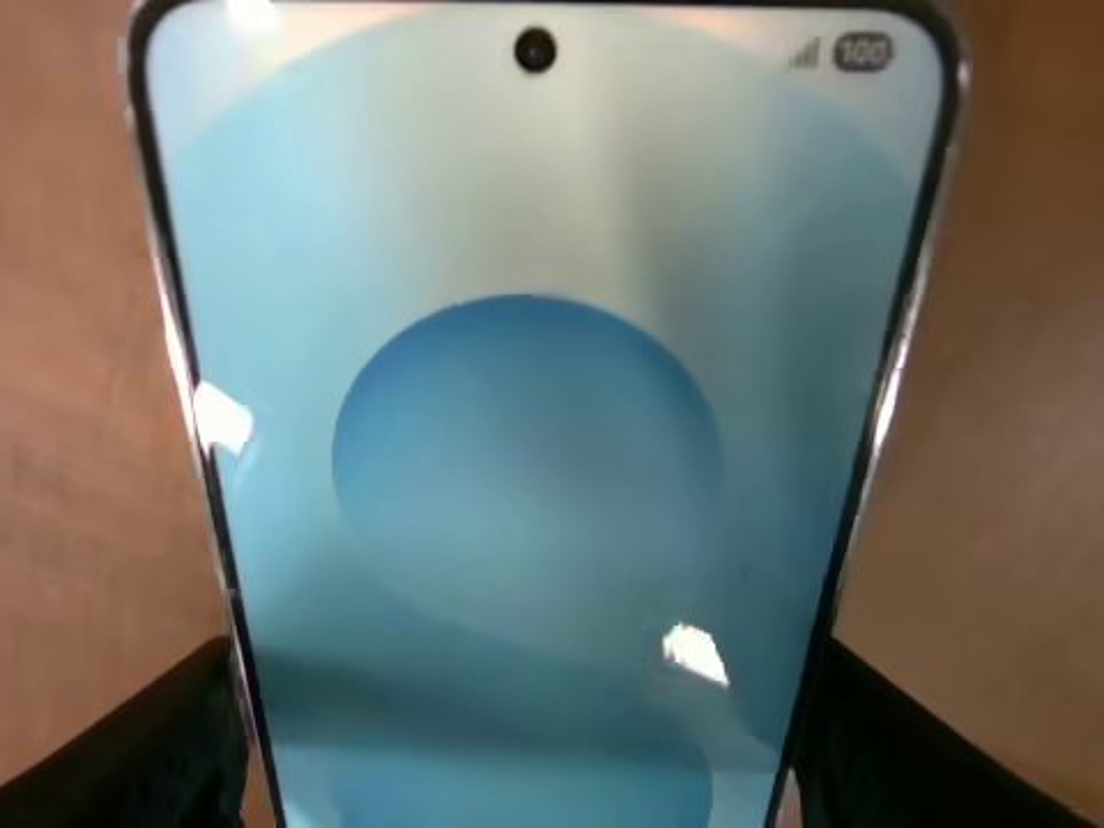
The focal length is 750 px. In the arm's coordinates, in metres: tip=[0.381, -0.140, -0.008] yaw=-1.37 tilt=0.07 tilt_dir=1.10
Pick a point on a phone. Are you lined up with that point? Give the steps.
Phone: at (532, 415)
Where the gripper would land: (524, 679)
Offset right in the picture ≈ 0.001 m
Offset up in the picture ≈ 0.041 m
Picture right, in the arm's axes = (cos(yaw), sin(yaw)) = (cos(-1.37), sin(-1.37)) = (0.199, -0.980)
Picture up, in the arm's axes = (-sin(yaw), cos(yaw)) = (0.980, 0.199)
Move = offset right × picture right + offset up × picture up = 0.001 × (0.199, -0.980) + 0.041 × (0.980, 0.199) = (0.040, 0.007) m
Goal = tip + move = (0.381, -0.140) + (0.040, 0.007) = (0.421, -0.133) m
Distance to move = √(0.040² + 0.007²) = 0.041 m
Lined up (within 0.02 m)? 0.041 ≥ 0.02, so no
